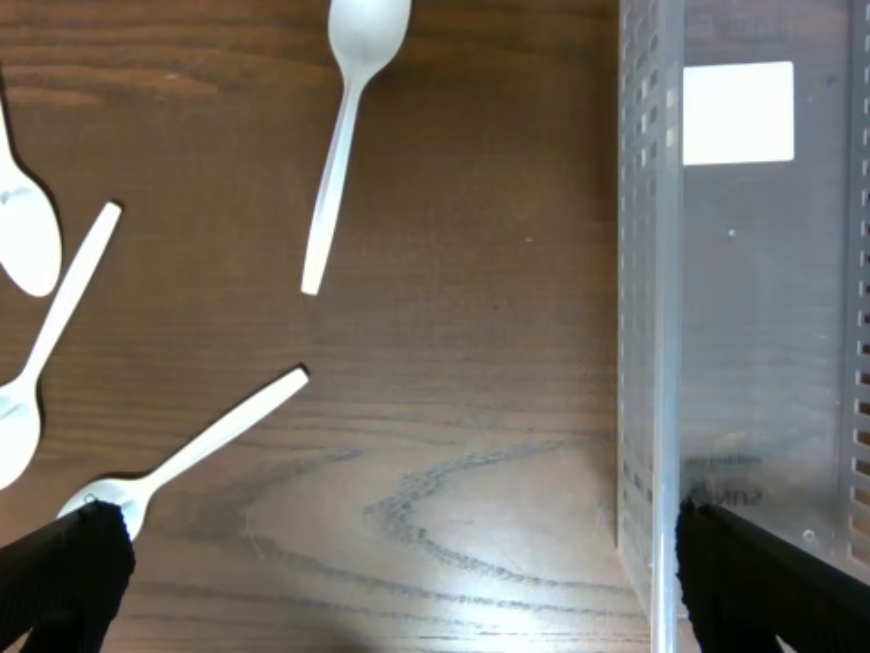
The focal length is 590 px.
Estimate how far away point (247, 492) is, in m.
0.301
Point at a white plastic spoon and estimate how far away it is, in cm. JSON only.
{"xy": [127, 492], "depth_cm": 30.4}
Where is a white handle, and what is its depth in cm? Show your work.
Location: (87, 256)
Edges: (27, 378), (113, 204)
Size in pixels = sqrt((113 - 27)**2 + (378 - 204)**2) = 194 px
Physical size ~ 10.2 cm
Distance from the camera = focal length * physical size / size in pixels = 590 * 10.2 / 194 = 31.0 cm
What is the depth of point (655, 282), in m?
0.206
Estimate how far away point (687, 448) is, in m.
0.283
